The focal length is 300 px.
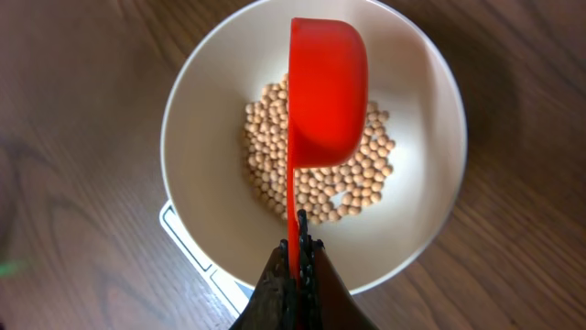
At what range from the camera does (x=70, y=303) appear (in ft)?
1.08

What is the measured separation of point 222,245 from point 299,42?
0.413ft

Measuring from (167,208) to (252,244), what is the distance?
5.04 inches

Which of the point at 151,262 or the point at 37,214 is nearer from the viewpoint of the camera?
the point at 151,262

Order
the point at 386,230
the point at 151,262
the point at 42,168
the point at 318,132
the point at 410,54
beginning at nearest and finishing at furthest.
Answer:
the point at 318,132 < the point at 410,54 < the point at 386,230 < the point at 151,262 < the point at 42,168

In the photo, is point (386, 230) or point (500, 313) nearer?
point (386, 230)

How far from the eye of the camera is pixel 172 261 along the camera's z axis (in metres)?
0.29

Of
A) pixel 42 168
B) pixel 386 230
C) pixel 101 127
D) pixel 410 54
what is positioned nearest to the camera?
pixel 410 54

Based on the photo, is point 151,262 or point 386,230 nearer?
point 386,230

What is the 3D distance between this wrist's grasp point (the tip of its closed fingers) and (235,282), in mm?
182

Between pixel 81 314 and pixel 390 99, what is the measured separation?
0.38 metres

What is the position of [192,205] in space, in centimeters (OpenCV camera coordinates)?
(-6.1, 2.7, 18.7)

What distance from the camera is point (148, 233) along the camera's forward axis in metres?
0.30

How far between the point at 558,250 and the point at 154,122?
0.36 m

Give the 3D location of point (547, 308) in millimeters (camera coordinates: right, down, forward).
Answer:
(183, 103, 210)

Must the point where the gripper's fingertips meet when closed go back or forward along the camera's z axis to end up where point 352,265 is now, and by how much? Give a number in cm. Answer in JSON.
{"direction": "forward", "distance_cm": 7.3}

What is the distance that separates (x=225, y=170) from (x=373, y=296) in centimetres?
15.7

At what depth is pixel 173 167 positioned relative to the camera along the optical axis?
0.18 m

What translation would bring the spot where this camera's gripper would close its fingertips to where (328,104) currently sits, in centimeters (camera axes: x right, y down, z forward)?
(1.4, -5.6, 1.1)

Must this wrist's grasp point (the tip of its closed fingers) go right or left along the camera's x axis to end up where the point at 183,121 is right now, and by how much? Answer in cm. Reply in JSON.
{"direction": "left", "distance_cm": 6.8}

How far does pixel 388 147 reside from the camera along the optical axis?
20.4 cm

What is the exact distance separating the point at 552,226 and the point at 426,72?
0.532 feet

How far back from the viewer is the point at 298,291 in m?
0.07

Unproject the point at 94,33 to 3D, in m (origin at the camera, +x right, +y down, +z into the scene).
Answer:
(-0.224, -0.149, 0.337)

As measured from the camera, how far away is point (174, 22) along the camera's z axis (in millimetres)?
308

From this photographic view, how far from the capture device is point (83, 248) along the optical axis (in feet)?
1.07

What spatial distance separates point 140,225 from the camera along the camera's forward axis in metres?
0.31
